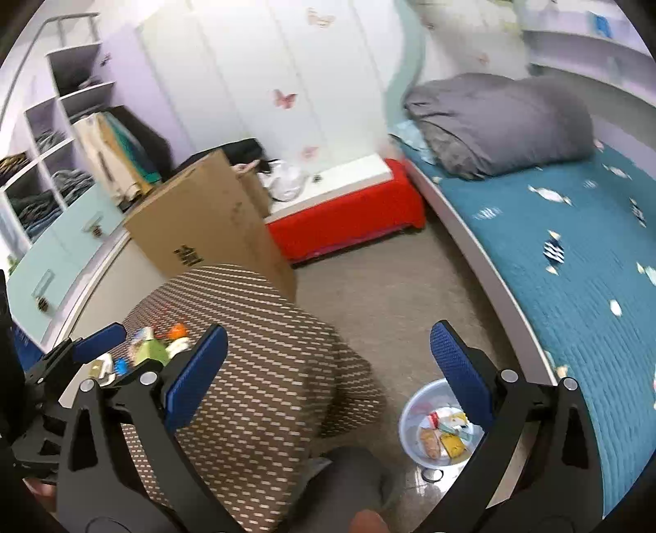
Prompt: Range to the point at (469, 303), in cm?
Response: 92.3 centimeters

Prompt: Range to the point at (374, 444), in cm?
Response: 66.6 centimeters

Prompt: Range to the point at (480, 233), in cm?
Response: 64.0 centimeters

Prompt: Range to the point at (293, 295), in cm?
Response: 129.2 centimeters

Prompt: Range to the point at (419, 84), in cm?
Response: 110.9 centimeters

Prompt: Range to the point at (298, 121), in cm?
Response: 126.4 centimeters

